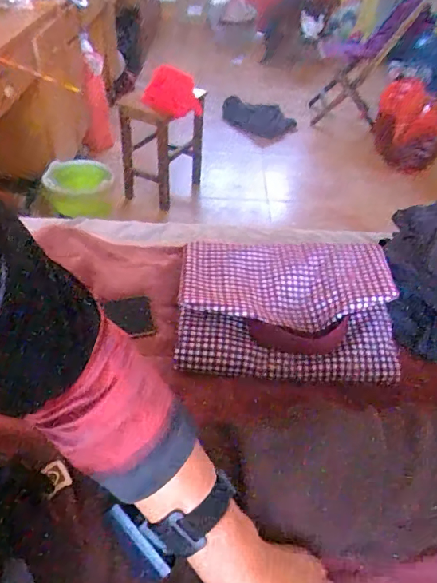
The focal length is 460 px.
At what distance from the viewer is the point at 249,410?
0.632 metres

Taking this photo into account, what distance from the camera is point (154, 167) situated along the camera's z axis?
2127 millimetres

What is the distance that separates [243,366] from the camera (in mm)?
661

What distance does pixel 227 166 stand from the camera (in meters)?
2.311

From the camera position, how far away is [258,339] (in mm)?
670

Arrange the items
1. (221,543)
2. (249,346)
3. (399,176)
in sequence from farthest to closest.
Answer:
(399,176) > (249,346) > (221,543)

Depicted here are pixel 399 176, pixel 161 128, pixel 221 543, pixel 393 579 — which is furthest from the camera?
pixel 399 176

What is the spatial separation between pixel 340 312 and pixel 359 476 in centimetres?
21.6

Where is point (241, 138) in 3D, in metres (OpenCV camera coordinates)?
(0.116, -0.780, 2.351)

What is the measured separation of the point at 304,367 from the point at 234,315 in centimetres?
12.4

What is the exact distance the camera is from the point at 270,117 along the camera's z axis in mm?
2305

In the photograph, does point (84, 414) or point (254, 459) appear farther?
point (254, 459)

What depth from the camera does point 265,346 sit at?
666 mm

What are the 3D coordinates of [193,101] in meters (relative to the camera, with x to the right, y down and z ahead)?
(-0.110, -0.831, 2.012)

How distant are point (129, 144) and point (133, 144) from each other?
0.020 meters

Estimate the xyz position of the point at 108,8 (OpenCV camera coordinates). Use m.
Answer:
(-0.580, -1.484, 2.417)

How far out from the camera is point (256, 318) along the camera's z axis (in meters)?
0.655

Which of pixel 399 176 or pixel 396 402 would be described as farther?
pixel 399 176

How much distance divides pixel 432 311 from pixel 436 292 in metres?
0.031

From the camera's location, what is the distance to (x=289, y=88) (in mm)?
2291

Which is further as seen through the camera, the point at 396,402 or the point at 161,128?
the point at 161,128

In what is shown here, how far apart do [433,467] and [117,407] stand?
1.464 ft

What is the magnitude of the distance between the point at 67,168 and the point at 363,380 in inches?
65.34
